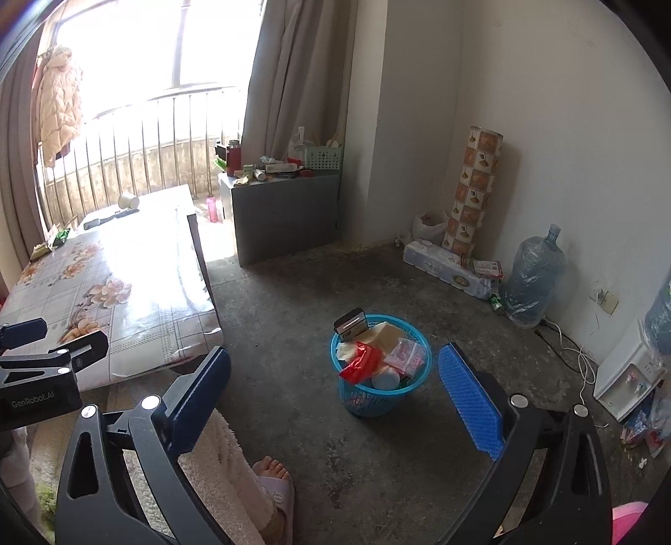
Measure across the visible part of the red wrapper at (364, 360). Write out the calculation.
Real size ≈ 9.6 cm
Edge pixels: (352, 385), (372, 346)
Size in pixels = √((372 − 352)² + (385 − 346)²) = 44 px
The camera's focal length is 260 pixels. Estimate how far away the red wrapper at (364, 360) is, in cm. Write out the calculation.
Distance = focal length × real size / size in pixels = 260 × 9.6 / 44 = 56.7 cm
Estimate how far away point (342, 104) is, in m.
1.231
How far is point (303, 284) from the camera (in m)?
1.155
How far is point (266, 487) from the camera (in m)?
0.417
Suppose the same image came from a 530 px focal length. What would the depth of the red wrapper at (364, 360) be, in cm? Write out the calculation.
Distance = focal length × real size / size in pixels = 530 × 9.6 / 44 = 115.6 cm
